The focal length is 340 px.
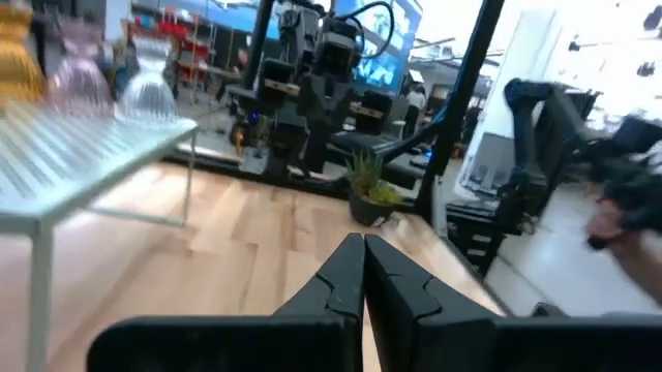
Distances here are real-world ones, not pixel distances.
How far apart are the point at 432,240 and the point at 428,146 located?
0.202 meters

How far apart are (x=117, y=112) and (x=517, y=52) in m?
2.814

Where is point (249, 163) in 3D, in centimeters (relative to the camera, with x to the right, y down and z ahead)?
(-16.9, -5.0, 67.6)

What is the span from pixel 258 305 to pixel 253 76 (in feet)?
2.354

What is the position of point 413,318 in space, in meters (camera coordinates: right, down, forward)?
(0.014, 0.023, 0.060)

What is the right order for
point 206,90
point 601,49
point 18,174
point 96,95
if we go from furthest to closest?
1. point 206,90
2. point 601,49
3. point 96,95
4. point 18,174

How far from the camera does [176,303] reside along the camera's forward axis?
1.051 feet

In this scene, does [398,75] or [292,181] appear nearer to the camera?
[292,181]

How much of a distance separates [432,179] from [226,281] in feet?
1.588

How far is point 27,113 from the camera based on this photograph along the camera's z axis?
27.5 cm

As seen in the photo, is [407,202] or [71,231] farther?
[407,202]

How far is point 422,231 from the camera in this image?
63.2 centimetres

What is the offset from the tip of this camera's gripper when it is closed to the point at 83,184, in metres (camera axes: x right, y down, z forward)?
(-0.154, -0.021, 0.081)

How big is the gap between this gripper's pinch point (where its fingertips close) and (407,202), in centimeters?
63.2

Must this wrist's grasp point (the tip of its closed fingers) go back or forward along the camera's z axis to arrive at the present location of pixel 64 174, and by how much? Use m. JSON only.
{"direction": "forward", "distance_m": 0.086}

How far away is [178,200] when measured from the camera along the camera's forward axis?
500 mm

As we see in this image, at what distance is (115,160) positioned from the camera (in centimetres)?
23.2

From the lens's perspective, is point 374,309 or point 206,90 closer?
point 374,309

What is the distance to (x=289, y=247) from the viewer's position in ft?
1.522

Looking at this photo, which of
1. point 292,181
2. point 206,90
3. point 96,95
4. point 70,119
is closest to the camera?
point 70,119

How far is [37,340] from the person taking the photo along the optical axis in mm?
186

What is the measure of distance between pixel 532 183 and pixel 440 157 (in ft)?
0.641

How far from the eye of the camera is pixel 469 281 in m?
0.499

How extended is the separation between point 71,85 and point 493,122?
274.4 cm

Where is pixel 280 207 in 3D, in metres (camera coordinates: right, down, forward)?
(-0.090, 0.031, 0.573)

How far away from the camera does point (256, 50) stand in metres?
0.885

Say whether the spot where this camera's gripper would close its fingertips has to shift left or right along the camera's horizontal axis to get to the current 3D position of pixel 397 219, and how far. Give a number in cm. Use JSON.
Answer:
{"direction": "right", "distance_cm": 11.4}
